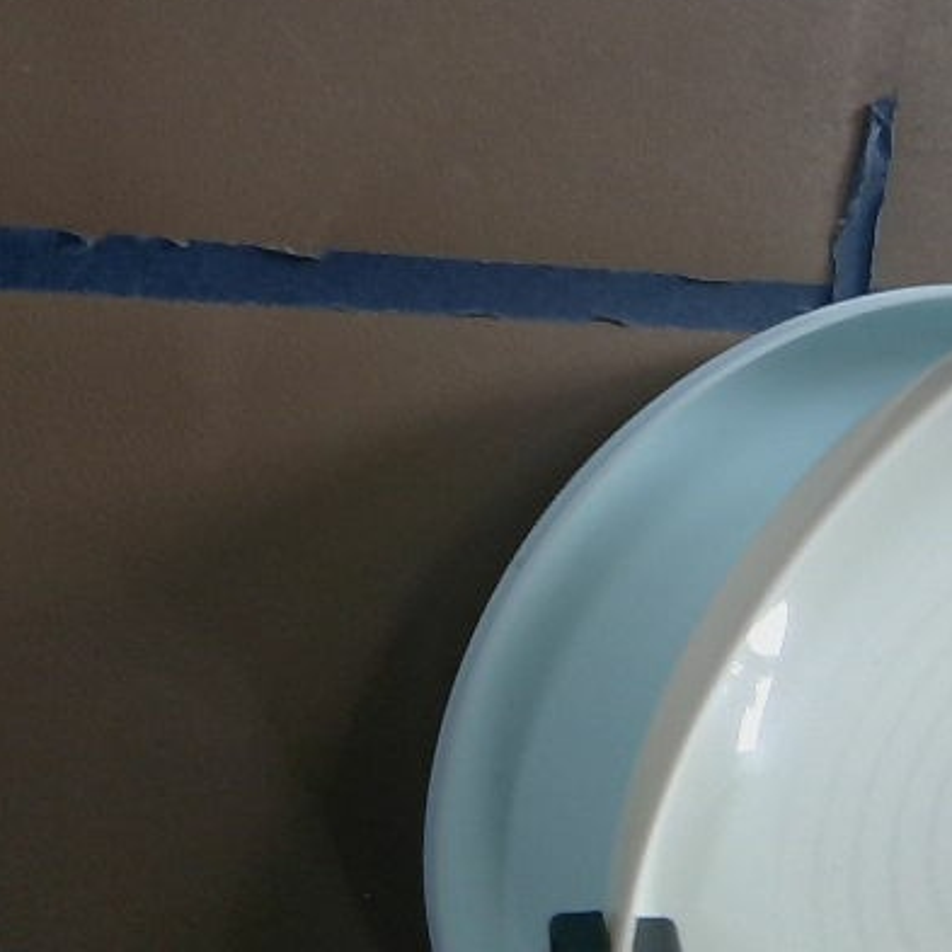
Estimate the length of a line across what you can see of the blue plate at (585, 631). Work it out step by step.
True span ≈ 12.8 cm
Opposite edges: (426, 903), (885, 294)
Span in the image = √((885 − 426)² + (903 − 294)²) = 763 px
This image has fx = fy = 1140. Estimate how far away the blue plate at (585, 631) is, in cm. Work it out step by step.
Distance = focal length × true span / span in the image = 1140 × 12.8 / 763 = 19.1 cm
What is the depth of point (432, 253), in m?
0.186
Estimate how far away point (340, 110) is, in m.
0.179
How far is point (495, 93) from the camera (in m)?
0.185
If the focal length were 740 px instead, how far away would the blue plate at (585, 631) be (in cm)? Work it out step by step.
Distance = focal length × true span / span in the image = 740 × 12.8 / 763 = 12.4 cm
